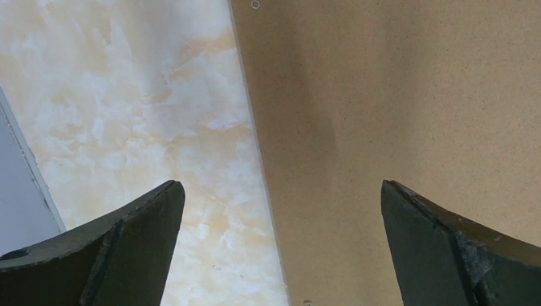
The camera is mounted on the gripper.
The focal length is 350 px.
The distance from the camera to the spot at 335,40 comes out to 17.2 cm.
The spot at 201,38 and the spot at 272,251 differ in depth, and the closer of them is the spot at 201,38.
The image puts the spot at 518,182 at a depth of 18.3 cm.
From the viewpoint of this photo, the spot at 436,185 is 19.2 cm away.
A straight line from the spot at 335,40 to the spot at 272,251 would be 13.6 cm long.
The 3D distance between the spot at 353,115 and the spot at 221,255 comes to 12.8 cm.
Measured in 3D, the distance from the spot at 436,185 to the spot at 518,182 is 4.2 cm.
